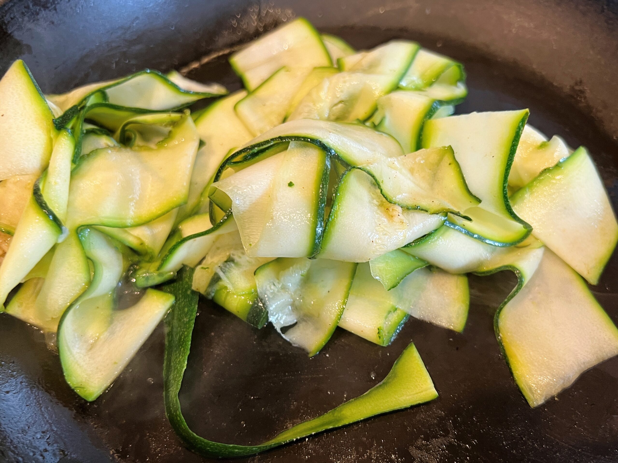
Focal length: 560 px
(1) Camera-to-thin ribbon of dark green skin at x=295, y=432 range? (in millimeters) Answer in JSON.
Solution: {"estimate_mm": 208}
